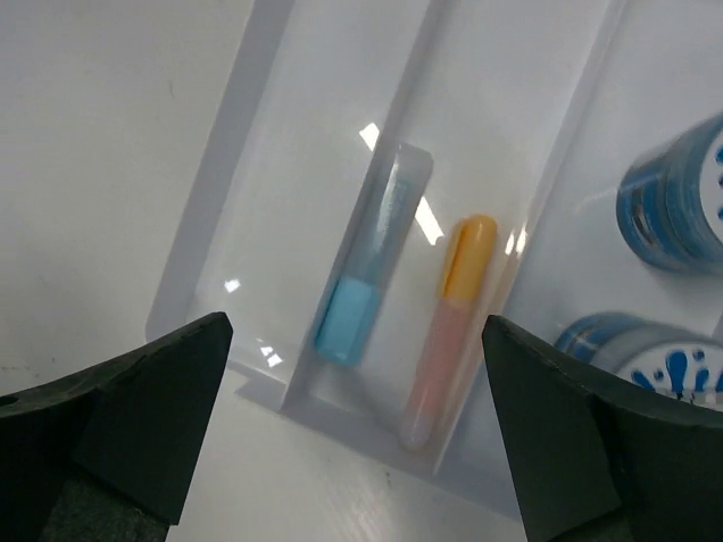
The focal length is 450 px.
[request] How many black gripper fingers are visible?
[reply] Two gripper fingers
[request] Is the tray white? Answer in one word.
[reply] Yes
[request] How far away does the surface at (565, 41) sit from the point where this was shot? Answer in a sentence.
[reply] The distance between the lens and the surface at (565, 41) is 21.5 cm.
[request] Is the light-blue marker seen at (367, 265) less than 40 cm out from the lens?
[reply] yes
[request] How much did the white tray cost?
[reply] I can't tell the tray's price from this photo.
